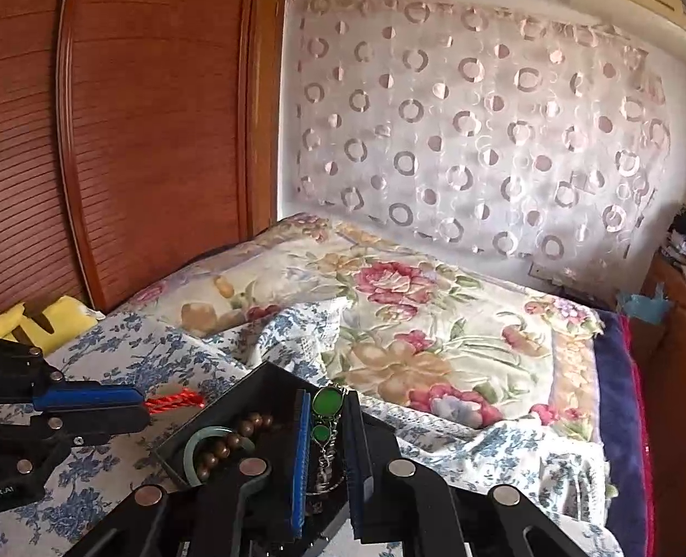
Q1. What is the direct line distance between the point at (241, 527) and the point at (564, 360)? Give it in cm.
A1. About 104.6 centimeters, straight-line.

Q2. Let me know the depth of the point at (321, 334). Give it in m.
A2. Somewhere near 0.826 meters.

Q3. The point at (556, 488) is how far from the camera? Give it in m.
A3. The camera is 0.452 meters from the point at (556, 488).

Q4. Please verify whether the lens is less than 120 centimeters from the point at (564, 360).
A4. yes

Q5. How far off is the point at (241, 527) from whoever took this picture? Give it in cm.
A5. Its depth is about 5.4 centimeters.

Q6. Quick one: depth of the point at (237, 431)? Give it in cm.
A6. It's about 24.0 centimeters away.

